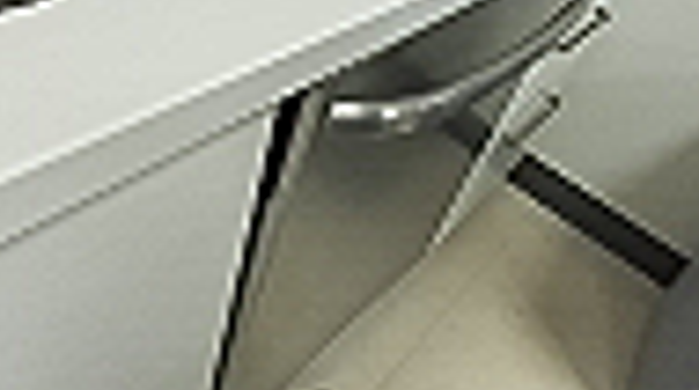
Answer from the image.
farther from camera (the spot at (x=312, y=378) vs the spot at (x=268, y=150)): spot at (x=312, y=378)
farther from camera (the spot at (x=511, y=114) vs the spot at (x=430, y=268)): spot at (x=430, y=268)
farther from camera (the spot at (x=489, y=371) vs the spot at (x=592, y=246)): spot at (x=592, y=246)
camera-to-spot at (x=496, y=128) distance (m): 1.12
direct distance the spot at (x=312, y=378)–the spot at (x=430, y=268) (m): 0.38
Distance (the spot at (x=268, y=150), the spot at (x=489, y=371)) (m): 0.97
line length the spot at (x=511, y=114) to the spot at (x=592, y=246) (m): 0.66
